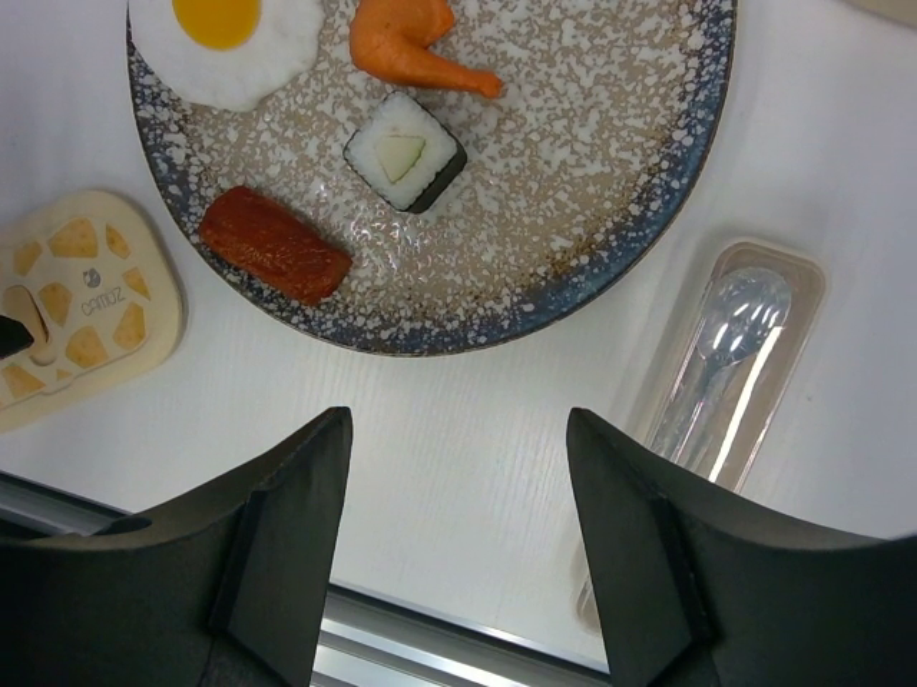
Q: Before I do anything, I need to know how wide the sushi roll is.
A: 0.04 m
